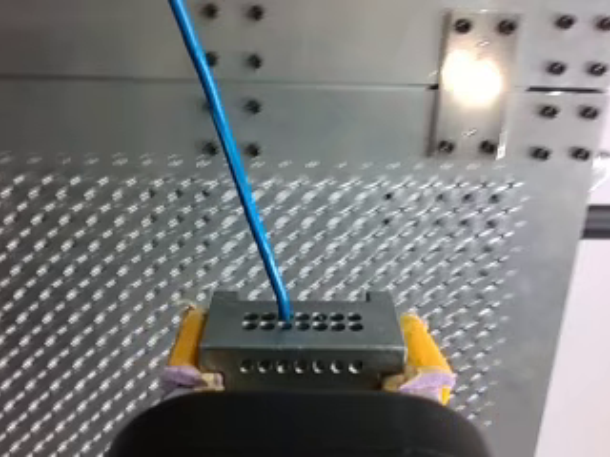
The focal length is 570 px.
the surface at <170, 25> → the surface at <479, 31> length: 8 inches
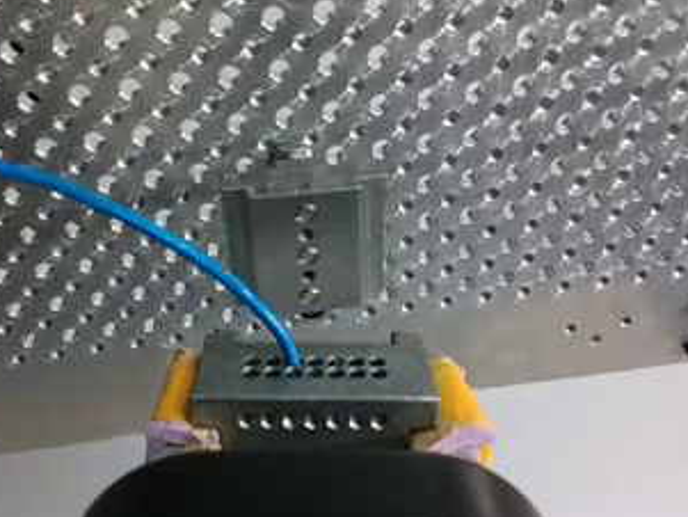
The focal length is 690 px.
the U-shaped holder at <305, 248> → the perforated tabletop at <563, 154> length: 7 inches
